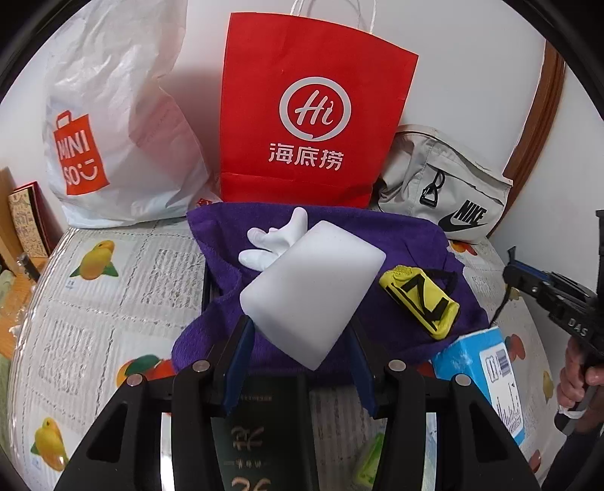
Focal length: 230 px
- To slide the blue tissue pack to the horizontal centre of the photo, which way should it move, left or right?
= left
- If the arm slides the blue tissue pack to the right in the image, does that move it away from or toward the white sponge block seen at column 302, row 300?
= away from
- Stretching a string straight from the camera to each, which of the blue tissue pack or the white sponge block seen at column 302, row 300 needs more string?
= the blue tissue pack
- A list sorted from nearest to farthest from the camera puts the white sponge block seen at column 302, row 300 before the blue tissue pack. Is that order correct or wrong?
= correct
